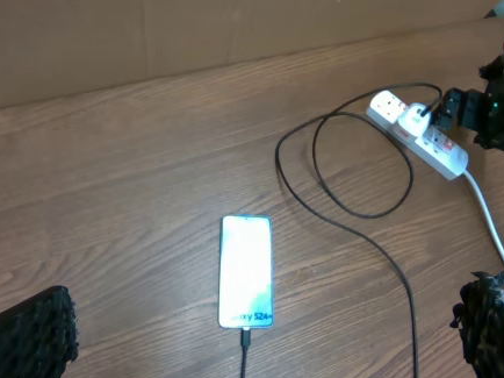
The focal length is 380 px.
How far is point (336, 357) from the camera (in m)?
0.528
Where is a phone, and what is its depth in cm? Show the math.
Pixel: (245, 296)
Edges: (246, 215), (246, 327)
Size in the image = 327 - 215 = 112 px
Real size: about 15.8 cm
Distance = focal length * real size / size in the image = 380 * 15.8 / 112 = 53.6 cm
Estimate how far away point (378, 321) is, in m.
0.561
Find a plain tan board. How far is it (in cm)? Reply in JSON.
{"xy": [9, 34], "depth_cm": 48.2}
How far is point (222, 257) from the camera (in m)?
0.547
